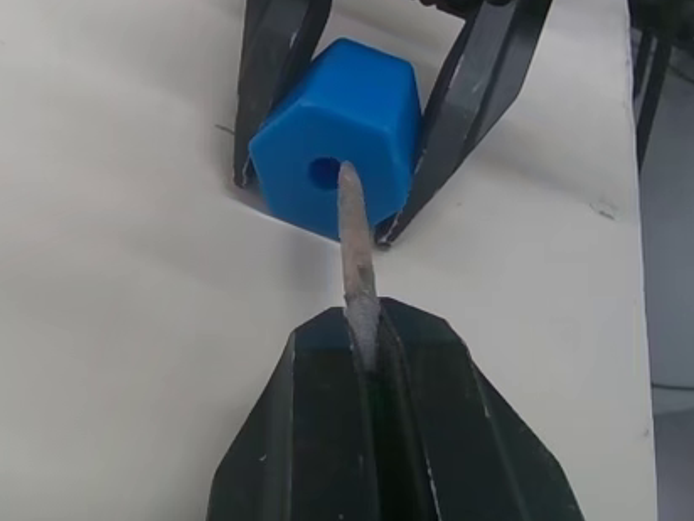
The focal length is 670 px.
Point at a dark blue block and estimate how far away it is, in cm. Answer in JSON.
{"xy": [354, 108], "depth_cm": 13.5}
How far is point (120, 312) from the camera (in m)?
0.12
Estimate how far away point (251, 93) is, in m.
0.14
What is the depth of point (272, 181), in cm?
14.4
